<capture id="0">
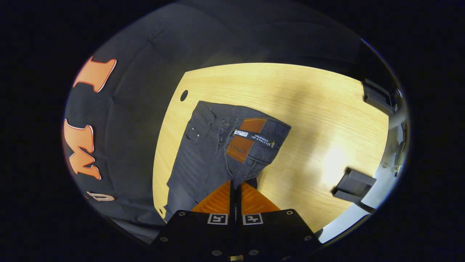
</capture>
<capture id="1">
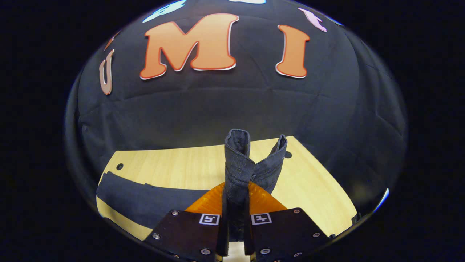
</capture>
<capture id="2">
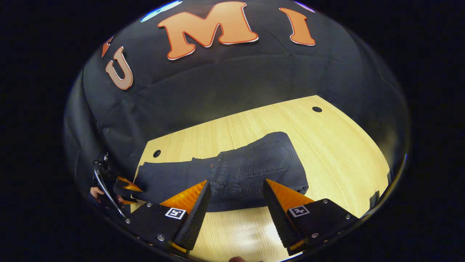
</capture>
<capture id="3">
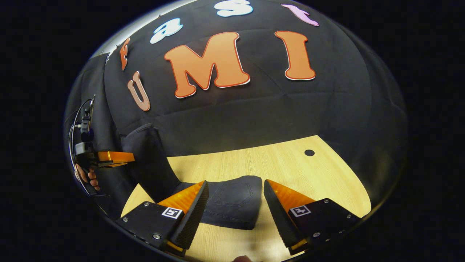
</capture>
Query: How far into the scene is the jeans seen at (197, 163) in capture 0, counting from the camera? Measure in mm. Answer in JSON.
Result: {"value_mm": 283}
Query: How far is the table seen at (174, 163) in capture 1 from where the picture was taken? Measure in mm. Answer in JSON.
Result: {"value_mm": 449}
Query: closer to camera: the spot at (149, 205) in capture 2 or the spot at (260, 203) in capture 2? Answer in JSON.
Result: {"value": "spot at (149, 205) in capture 2"}
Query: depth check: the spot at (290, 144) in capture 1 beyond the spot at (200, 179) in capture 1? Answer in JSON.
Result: {"value": true}
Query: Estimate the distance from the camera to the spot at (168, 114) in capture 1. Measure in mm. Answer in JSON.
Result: {"value_mm": 419}
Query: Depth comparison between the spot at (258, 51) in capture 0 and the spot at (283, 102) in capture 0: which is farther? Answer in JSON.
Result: {"value": "spot at (258, 51) in capture 0"}
